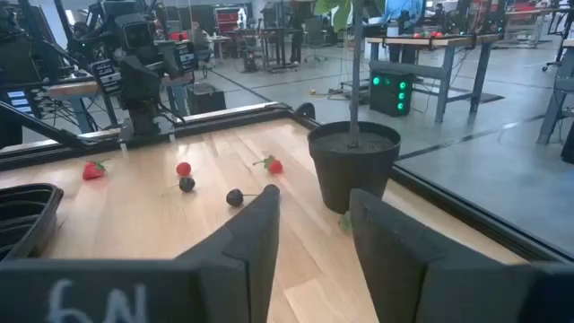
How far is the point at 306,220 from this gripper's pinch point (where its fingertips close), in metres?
0.290

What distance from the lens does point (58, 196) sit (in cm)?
36.7

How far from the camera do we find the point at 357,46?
1.151 feet

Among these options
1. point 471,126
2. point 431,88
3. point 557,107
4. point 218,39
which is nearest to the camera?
point 557,107

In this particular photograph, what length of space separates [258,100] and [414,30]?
1751 mm

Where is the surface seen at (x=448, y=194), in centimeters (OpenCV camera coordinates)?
(22.0, 4.4, 39.4)

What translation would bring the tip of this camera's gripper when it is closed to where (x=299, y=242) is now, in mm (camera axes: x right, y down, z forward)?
(4, 79, 244)

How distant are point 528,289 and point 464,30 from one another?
3.133 m

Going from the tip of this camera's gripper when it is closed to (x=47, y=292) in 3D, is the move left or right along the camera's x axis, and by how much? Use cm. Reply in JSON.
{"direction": "left", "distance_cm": 4.0}

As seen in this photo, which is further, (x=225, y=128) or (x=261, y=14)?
(x=261, y=14)

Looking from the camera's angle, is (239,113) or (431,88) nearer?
(239,113)

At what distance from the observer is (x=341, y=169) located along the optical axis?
1.153 feet

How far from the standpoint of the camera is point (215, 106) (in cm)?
225.9

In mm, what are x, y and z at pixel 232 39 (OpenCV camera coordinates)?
(-857, -1915, 4533)

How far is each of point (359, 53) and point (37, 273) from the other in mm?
369

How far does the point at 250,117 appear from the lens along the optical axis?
79.4 cm

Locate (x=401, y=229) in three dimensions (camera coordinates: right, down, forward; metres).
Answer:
(0.029, 0.017, 0.073)

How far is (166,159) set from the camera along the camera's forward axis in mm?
610

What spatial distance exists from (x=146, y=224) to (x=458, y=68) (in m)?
3.633

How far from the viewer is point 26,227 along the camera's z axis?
1.332 feet

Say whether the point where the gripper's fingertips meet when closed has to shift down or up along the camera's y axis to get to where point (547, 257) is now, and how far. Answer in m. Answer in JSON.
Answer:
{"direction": "down", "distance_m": 0.077}

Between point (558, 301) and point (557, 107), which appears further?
point (557, 107)

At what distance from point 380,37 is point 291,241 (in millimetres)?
3136

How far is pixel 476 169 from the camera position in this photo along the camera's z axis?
1.861 metres

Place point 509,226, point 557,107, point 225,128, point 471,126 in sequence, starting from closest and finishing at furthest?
point 509,226
point 225,128
point 557,107
point 471,126

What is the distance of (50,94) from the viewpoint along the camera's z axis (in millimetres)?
1658

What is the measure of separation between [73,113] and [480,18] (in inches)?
127.46
